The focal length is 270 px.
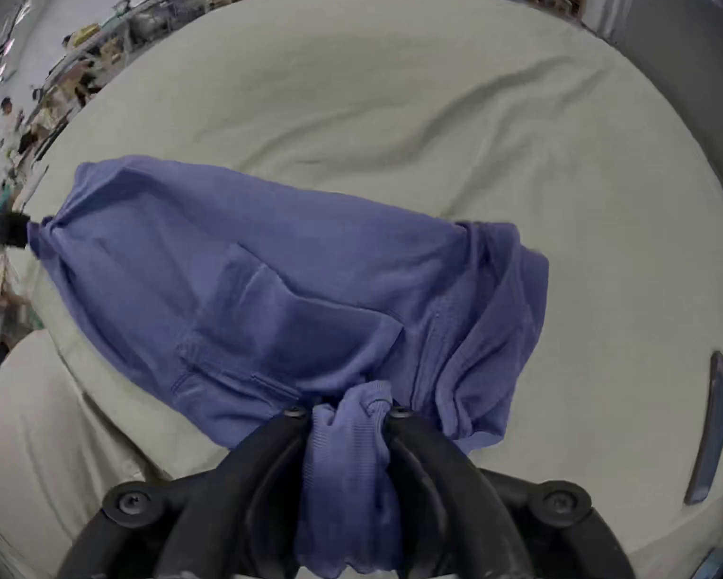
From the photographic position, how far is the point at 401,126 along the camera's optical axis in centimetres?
19.4

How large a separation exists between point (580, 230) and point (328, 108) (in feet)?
0.78

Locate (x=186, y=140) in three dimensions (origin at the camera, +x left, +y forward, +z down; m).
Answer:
(0.188, 0.220, -0.162)

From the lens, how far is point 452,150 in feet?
0.60

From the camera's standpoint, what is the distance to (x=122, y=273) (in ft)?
0.61

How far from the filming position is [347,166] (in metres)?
0.18

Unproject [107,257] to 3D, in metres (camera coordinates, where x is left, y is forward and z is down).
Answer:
(0.253, 0.187, -0.030)

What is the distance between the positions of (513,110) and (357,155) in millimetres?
178

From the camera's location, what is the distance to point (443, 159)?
180 mm

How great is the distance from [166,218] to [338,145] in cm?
16.5

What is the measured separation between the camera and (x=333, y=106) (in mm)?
211

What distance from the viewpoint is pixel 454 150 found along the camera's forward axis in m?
0.18

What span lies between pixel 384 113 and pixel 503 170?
4.38 inches

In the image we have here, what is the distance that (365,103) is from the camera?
21.1 cm

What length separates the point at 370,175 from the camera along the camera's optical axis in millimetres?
182

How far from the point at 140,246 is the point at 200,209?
2.93 inches

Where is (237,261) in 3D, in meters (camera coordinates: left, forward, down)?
(0.093, 0.188, -0.021)

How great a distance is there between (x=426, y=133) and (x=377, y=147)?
45 millimetres
